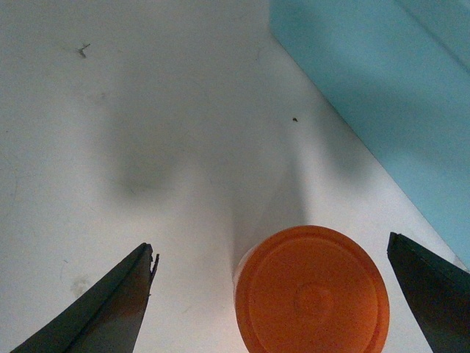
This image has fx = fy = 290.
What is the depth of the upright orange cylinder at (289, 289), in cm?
8.6
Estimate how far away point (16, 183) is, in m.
0.16
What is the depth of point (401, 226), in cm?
17.4
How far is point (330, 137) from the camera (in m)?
0.18
